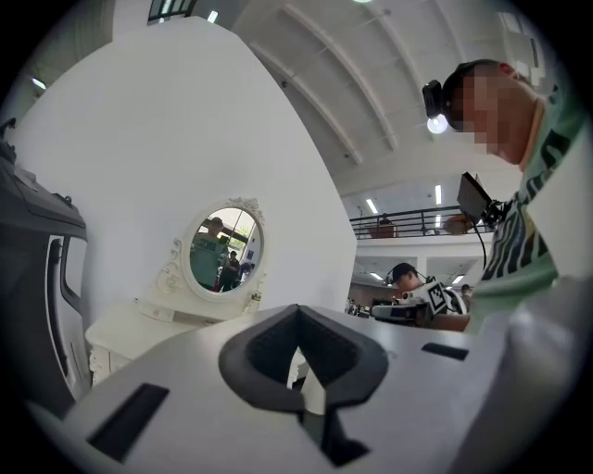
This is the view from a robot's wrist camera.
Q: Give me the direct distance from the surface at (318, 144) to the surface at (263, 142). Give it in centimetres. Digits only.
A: 466.2
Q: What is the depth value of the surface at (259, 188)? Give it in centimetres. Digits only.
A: 98.8
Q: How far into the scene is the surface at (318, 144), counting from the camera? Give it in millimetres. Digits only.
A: 4665
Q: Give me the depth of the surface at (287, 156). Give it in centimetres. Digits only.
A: 119.3
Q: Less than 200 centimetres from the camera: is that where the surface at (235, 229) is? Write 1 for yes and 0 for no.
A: 1
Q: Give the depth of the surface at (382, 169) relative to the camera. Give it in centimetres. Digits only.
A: 419.6
